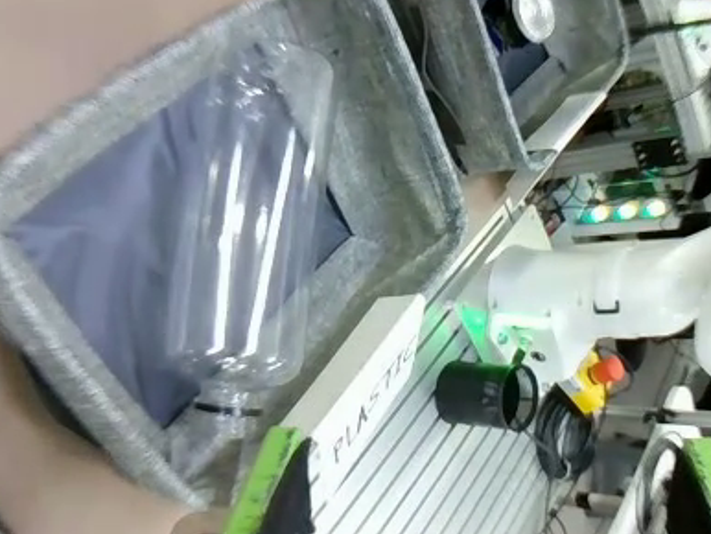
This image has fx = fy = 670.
Distance, the surface at (x=496, y=262) to the surface at (x=404, y=418) (centimeters)? Reply in plain English.
Answer: About 25.0 centimetres apart.
Report the depth value at the surface at (x=404, y=418). Give it in centimeters. Reply in plain English.
Answer: 77.4 centimetres, roughly.
Verify: the surface at (x=407, y=153) has smaller depth from the camera than the surface at (x=179, y=415).
Answer: No.
